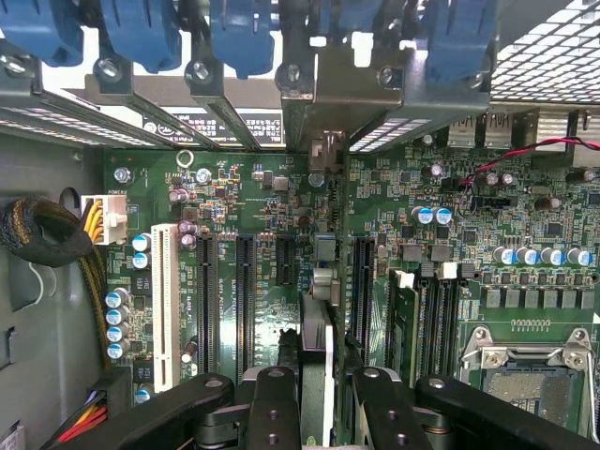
Range to the motherboard near 281,187?
Approx. 192 mm
The spot at pixel 358,297 further away than the gpu near 317,361?
Yes
I'd like the distance from the camera to the spot at pixel 582,227.
Approx. 198 mm
If I drew a straight line from the gpu near 317,361 to the spot at pixel 582,227, how long would it be?
Approx. 170 mm
Let me know the depth of the spot at pixel 487,224.
Approx. 196 mm
how far away is the spot at pixel 181,128 from the camera in this shot
Approx. 136 mm
camera to the spot at pixel 51,78 distance pls
Approx. 82 mm
